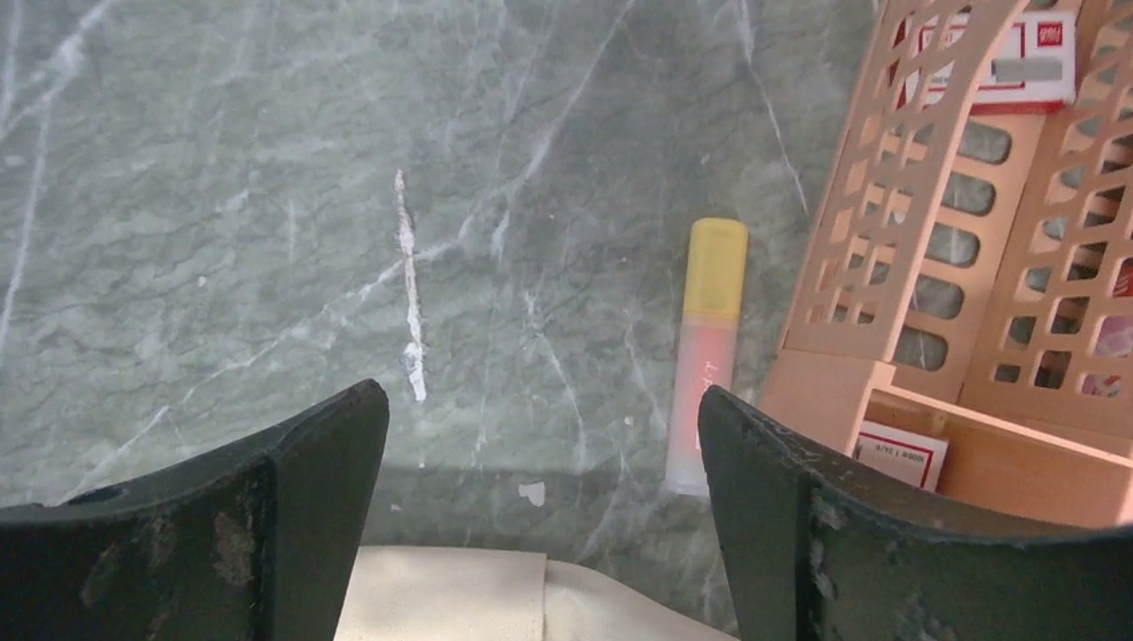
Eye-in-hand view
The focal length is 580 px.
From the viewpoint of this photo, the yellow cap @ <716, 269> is 0.239 m away.
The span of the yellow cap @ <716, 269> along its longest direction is 0.040 m.
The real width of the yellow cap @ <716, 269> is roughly 0.024 m.
